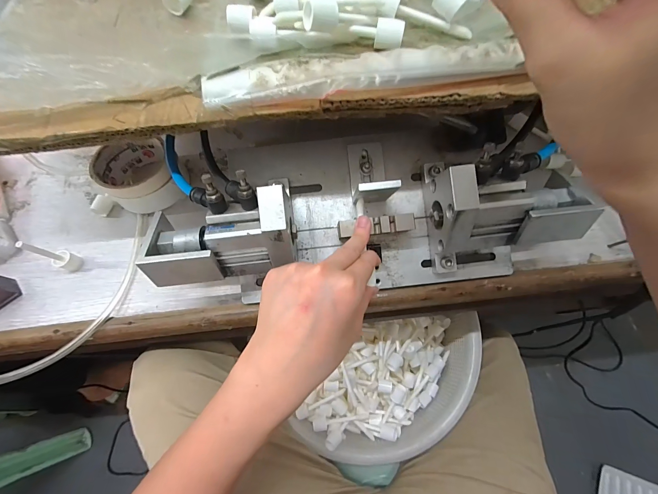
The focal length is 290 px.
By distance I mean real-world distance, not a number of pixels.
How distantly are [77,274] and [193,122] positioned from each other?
9.81 inches

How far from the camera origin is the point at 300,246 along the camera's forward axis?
0.298 meters

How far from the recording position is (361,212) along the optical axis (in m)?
0.267

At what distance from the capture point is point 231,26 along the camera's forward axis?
228 millimetres

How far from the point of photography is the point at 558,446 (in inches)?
37.10

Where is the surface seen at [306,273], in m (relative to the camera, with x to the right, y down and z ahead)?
(-0.015, 0.017, 0.189)

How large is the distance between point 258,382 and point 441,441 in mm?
350

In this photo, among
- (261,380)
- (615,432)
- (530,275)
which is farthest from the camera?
(615,432)

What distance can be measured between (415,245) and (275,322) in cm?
17.4

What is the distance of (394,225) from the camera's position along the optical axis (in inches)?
10.56

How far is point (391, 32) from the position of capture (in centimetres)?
21.1

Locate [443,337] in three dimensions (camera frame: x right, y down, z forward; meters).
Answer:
(0.206, 0.163, 0.520)

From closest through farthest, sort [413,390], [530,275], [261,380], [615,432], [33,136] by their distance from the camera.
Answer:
[261,380] < [33,136] < [530,275] < [413,390] < [615,432]

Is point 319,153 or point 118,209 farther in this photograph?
point 118,209

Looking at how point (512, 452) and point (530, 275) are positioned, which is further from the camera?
point (512, 452)

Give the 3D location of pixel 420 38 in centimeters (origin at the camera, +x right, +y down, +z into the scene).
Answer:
(7.3, -16.7, 23.2)

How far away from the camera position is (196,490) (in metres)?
0.190

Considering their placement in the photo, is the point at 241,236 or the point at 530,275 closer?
the point at 241,236

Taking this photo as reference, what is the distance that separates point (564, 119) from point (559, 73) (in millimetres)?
20

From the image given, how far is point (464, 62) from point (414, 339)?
38.8 cm

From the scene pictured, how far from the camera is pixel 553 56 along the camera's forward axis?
0.111 metres

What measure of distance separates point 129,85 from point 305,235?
184 mm

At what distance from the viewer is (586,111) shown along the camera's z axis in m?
0.114
